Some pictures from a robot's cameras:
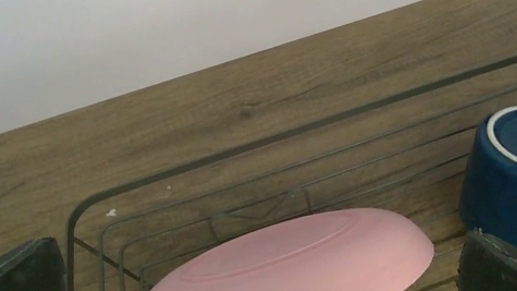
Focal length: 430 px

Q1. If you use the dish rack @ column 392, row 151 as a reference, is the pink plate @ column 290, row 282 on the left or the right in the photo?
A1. left

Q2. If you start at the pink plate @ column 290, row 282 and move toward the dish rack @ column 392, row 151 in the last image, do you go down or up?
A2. up

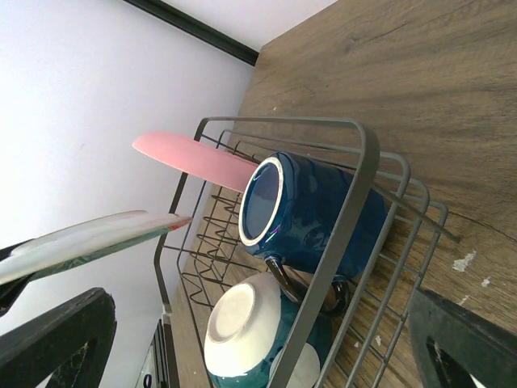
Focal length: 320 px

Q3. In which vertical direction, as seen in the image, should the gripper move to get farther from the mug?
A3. up

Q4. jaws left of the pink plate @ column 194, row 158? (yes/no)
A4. no

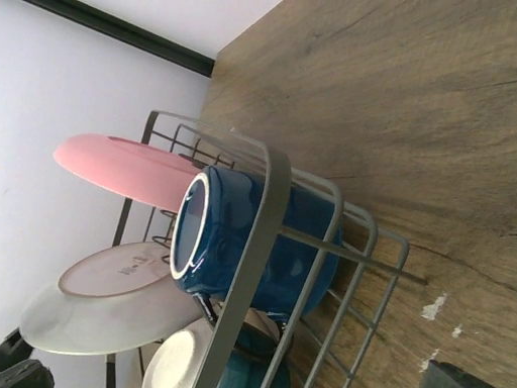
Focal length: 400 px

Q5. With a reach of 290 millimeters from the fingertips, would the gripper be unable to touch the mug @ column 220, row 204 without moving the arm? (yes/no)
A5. no

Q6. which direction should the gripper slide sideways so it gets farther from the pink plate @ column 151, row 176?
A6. right

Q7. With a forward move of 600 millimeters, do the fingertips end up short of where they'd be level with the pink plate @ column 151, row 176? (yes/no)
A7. no

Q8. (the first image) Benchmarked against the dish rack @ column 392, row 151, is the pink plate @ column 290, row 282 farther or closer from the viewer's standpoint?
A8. closer

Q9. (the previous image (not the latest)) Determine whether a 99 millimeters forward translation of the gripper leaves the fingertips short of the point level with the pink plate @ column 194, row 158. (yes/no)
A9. yes

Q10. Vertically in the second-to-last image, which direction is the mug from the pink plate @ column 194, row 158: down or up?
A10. down

